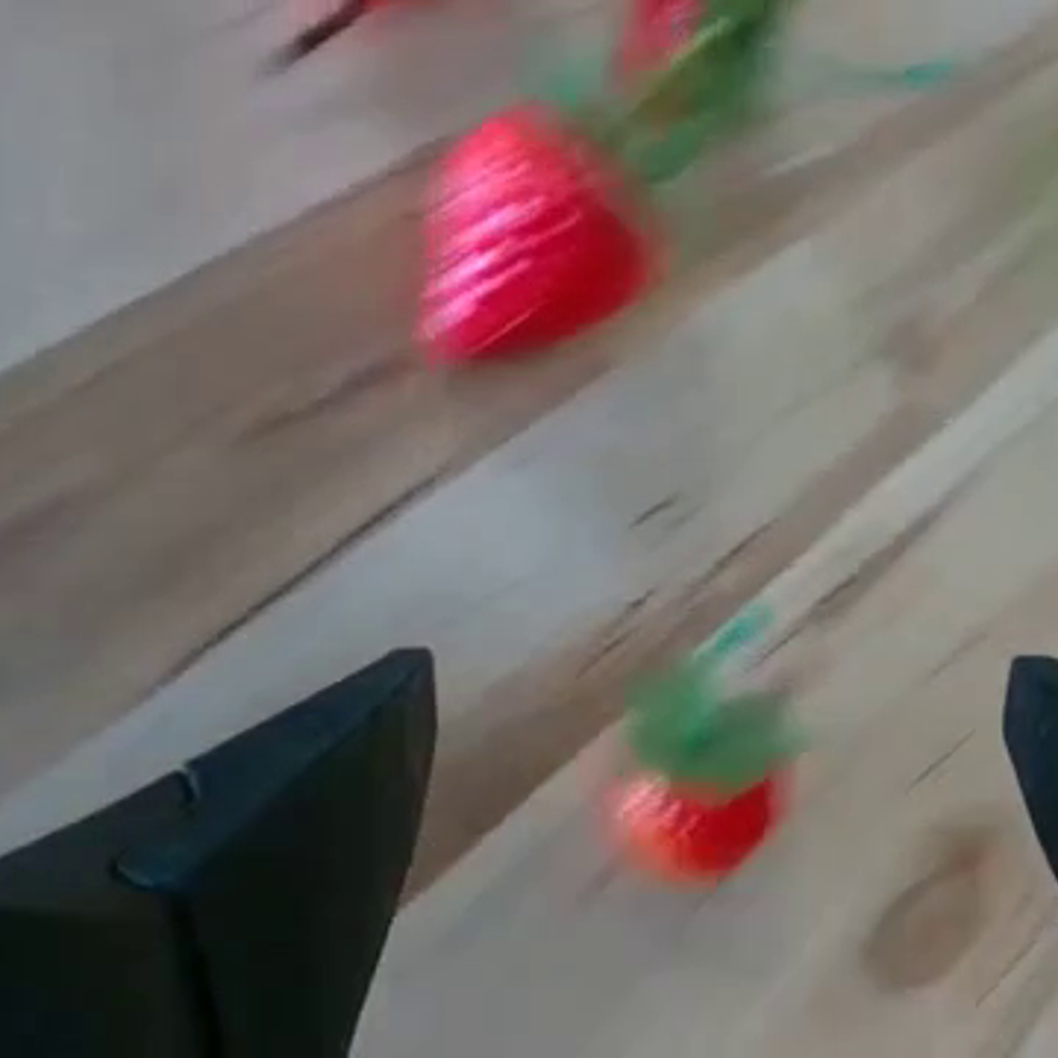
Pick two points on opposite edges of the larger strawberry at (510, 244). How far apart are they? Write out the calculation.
True size ~ 2.9 cm
Endpoints: (459, 143), (558, 340)
Apparent size = sqrt((558 - 459)**2 + (340 - 143)**2) = 220 px
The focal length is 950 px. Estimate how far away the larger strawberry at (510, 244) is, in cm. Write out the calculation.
Distance = focal length * true size / apparent size = 950 * 2.9 / 220 = 12.5 cm
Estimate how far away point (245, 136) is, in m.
0.134
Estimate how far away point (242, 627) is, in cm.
12.7
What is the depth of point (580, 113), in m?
0.155
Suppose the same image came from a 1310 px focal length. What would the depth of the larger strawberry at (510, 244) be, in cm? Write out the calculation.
Distance = focal length * true size / apparent size = 1310 * 2.9 / 220 = 17.3 cm
